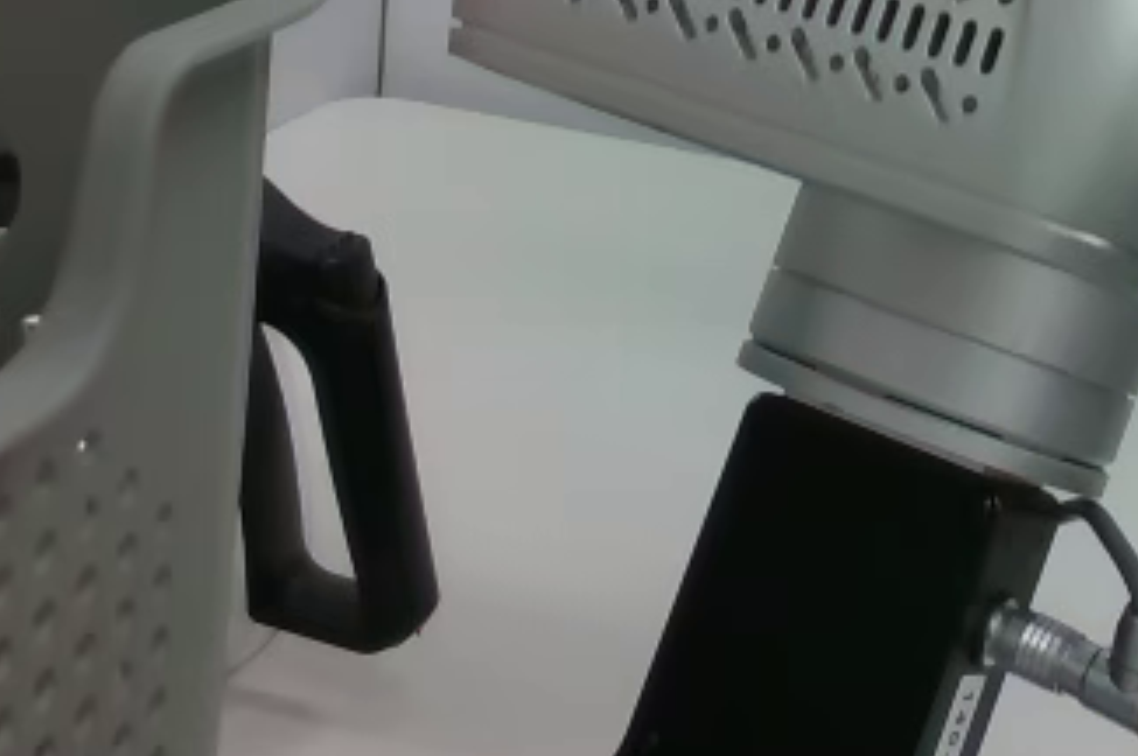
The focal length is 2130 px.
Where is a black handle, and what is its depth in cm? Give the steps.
Location: (320, 288)
Edge pixels: (315, 222), (346, 648)
Size in the image = sqrt((346 - 315)**2 + (648 - 222)**2) = 427 px
Physical size ~ 9.5 cm
Distance from the camera = focal length * physical size / size in the image = 2130 * 9.5 / 427 = 47.4 cm
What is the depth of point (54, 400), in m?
0.258
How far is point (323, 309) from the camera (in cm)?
43.8
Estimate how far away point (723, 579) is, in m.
0.284
